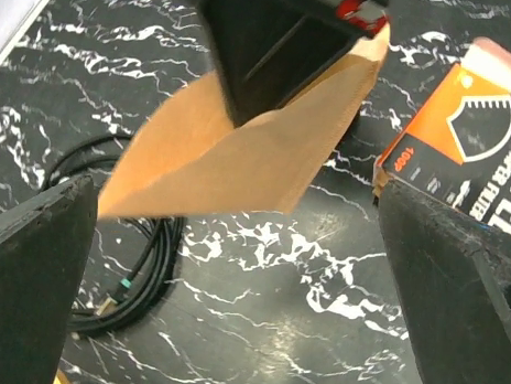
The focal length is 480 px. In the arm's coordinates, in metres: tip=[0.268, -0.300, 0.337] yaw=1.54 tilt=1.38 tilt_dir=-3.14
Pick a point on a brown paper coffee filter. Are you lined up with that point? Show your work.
Brown paper coffee filter: at (198, 168)
Spot straight below the gripper: (293, 318)
Gap right in the picture ~ -0.026 m
Gap up in the picture ~ 0.031 m
Picture right, in the arm's axes = (cos(yaw), sin(yaw)) = (cos(1.54), sin(1.54)) = (0.031, 1.000)
Picture up, in the arm's axes = (-sin(yaw), cos(yaw)) = (-1.000, 0.031)
Move = gap right * picture right + gap up * picture up = -0.026 * (0.031, 1.000) + 0.031 * (-1.000, 0.031) = (-0.032, -0.025) m
Goal = tip + move = (0.268, -0.300) + (-0.032, -0.025) = (0.236, -0.325) m
Length of the move = sqrt((-0.032)**2 + (-0.025)**2) = 0.041 m
Lined up (within 0.02 m)? 0.041 >= 0.02, so no
